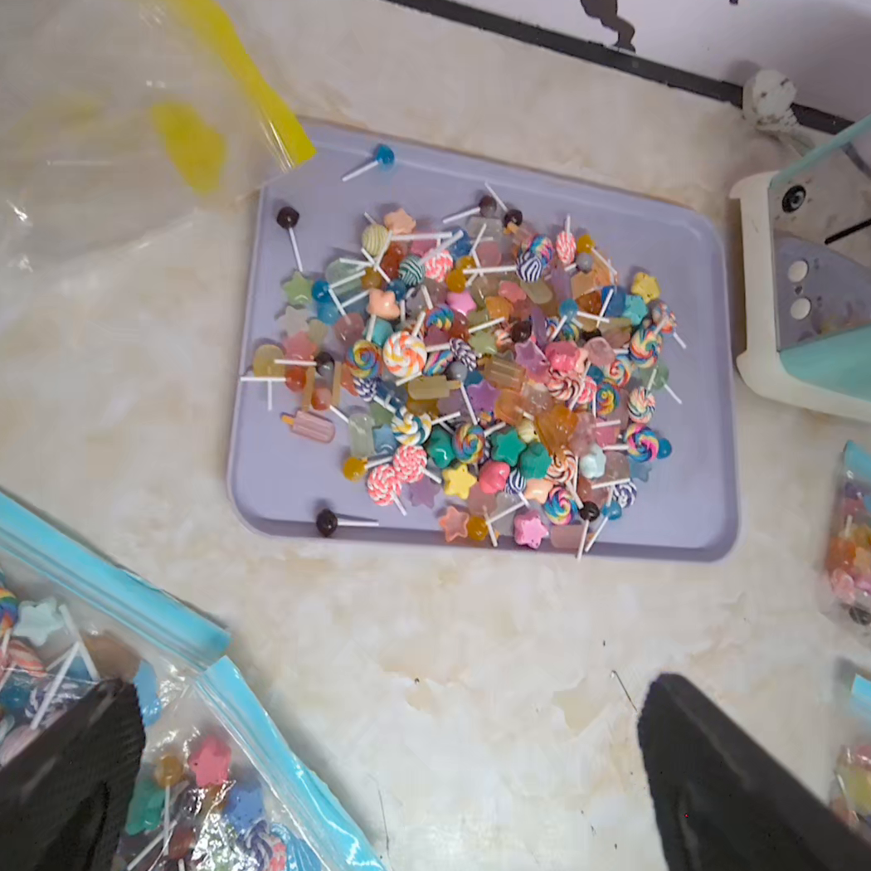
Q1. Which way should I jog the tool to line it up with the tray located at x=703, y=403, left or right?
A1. Right.

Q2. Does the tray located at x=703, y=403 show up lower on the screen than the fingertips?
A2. No.

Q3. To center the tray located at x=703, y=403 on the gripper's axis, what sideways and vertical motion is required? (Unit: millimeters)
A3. 251 mm to the right, then 110 mm down.

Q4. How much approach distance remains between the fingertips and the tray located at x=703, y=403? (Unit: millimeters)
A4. Roughly 326 mm.

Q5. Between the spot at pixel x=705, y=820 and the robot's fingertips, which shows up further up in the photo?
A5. The robot's fingertips.

